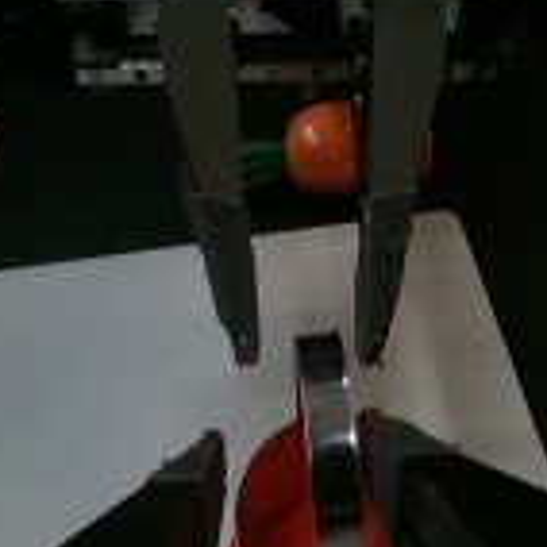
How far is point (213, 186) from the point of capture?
6.95 inches

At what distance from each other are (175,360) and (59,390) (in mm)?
50

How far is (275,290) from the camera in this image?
10.98 inches

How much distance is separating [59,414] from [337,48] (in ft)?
0.508

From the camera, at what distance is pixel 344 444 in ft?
0.438

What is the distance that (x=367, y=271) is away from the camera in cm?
18.5

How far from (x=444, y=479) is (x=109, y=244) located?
248 mm

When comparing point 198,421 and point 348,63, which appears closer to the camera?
point 348,63

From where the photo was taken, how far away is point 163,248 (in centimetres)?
31.2

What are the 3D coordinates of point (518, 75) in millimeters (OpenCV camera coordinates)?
(156, -94, 390)

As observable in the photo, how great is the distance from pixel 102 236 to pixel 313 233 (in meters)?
0.114

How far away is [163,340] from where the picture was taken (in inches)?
10.50

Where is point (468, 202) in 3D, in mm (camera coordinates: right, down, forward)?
(99, -27, 307)

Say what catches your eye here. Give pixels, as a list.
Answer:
- cutter [313,521]

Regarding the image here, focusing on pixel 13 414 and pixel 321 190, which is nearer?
pixel 13 414

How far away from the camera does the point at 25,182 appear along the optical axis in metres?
0.373

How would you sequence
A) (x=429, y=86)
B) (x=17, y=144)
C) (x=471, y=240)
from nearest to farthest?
(x=429, y=86)
(x=471, y=240)
(x=17, y=144)

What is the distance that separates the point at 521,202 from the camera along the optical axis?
301 millimetres
